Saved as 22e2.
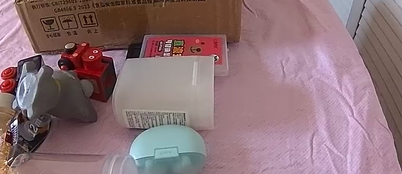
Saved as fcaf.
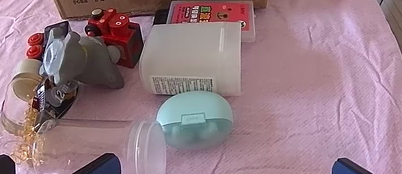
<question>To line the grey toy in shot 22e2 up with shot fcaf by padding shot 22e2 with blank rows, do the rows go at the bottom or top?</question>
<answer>bottom</answer>
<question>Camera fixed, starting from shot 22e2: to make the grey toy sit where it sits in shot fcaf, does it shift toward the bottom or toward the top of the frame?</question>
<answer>toward the top</answer>
